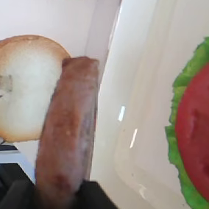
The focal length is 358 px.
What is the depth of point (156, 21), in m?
0.250
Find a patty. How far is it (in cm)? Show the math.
Pixel: (65, 143)
Edges: (35, 164), (89, 171)
Size in the image = sqrt((89 - 35)**2 + (171 - 164)**2) = 54 px
Actual size ~ 1.7 cm
Distance = focal length * actual size / size in the image = 358 * 1.7 / 54 = 11.3 cm
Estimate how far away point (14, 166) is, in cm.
49.4
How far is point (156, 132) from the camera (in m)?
0.255
